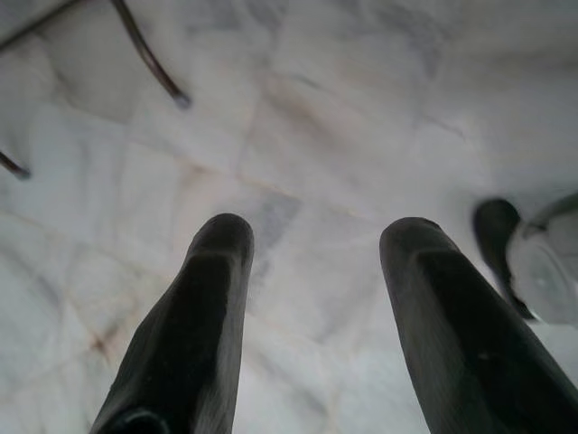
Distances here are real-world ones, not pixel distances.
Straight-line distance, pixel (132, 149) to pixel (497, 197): 27 inches.
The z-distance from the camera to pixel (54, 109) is 33 inches.
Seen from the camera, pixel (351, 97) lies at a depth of 24 inches.
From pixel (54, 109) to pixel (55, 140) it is 3 inches.
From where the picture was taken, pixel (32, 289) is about 34 inches away.
